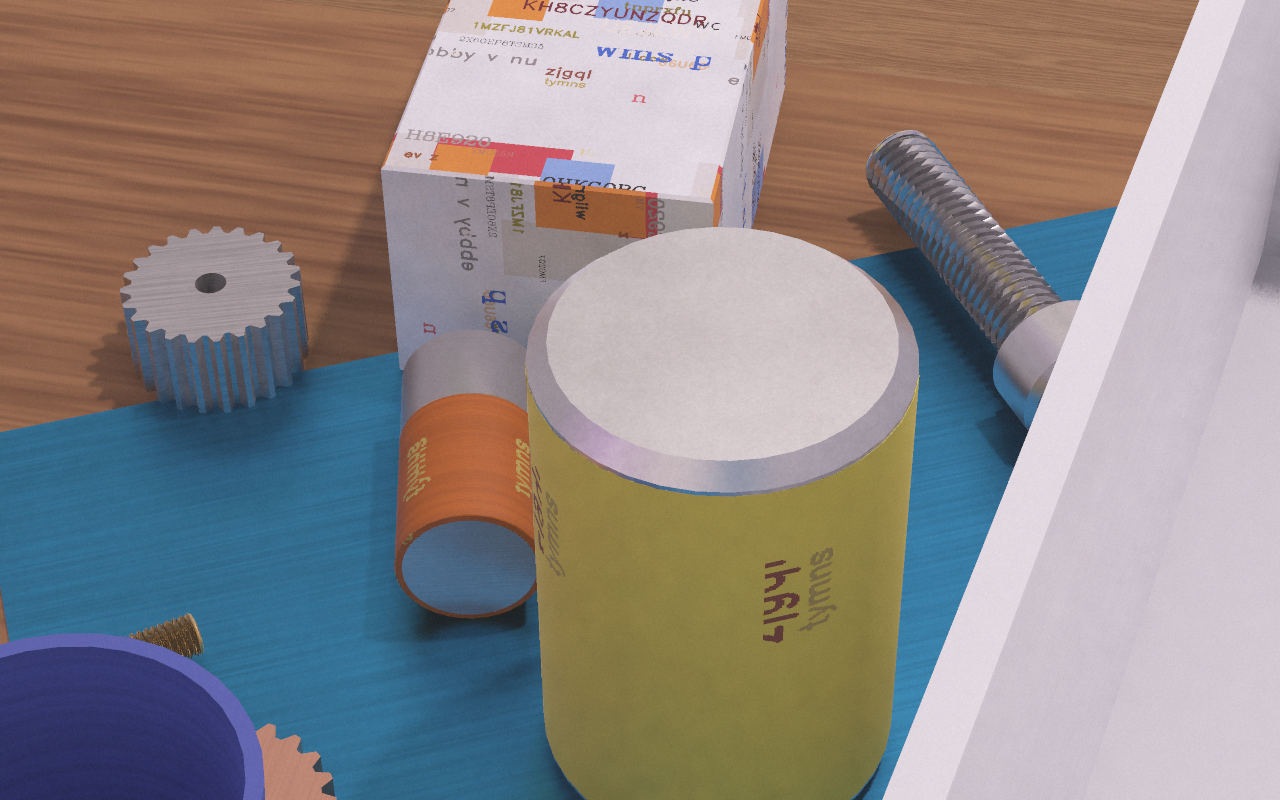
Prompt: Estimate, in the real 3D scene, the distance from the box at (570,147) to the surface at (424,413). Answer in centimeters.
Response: 7.1 centimeters.

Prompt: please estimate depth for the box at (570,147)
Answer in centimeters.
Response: 62.3 centimeters.

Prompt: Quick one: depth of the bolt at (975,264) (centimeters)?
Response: 65.4 centimeters.

